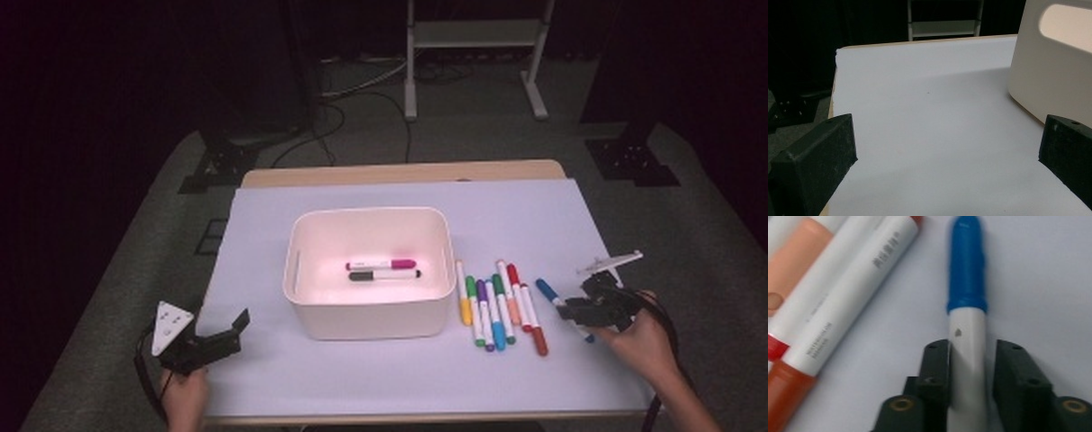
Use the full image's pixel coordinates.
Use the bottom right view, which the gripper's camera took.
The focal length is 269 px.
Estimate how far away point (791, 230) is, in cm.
12.2
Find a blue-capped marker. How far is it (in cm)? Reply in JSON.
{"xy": [968, 326], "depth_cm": 9.5}
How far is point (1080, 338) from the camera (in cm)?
11.9
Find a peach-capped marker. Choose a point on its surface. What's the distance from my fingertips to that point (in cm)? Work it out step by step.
Where the fingertips would meet: pixel (966, 358), depth ≈ 11.2 cm
Peach-capped marker: pixel (785, 271), depth ≈ 11.6 cm
Forward = object depth − fingertip depth = 11.6 − 11.2 = 0.4 cm
Right of the fingertips ≈ -7.8 cm
Down from the fingertips ≈ -3.7 cm
Total distance = √(forward² + right² + down²) = √(0.4² + (-7.8)² + (-3.7)²) = 8.6 cm
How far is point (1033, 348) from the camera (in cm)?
11.9
